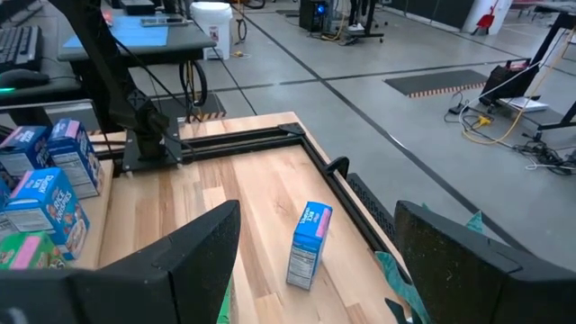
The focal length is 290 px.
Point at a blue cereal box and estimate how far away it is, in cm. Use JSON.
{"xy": [310, 233], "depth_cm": 39.1}
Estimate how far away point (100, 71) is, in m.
0.503
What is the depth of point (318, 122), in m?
2.523
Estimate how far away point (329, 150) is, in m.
2.200
